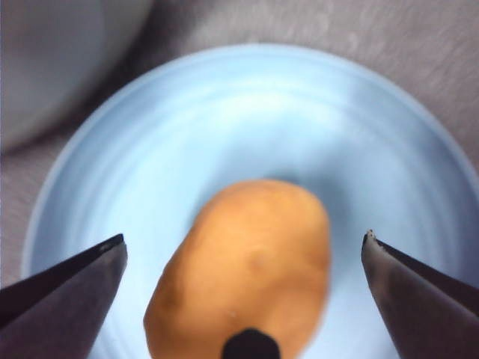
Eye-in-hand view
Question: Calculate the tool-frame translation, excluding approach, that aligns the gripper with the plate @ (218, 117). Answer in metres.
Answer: Move the gripper 0.014 m to the left and 0.038 m up.

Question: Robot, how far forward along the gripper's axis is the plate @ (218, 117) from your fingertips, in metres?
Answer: Roughly 0.060 m ahead of the tips.

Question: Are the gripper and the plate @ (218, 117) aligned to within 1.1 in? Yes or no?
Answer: No

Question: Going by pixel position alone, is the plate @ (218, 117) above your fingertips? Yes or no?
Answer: Yes.

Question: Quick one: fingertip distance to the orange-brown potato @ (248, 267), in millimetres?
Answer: I estimate 23 mm.

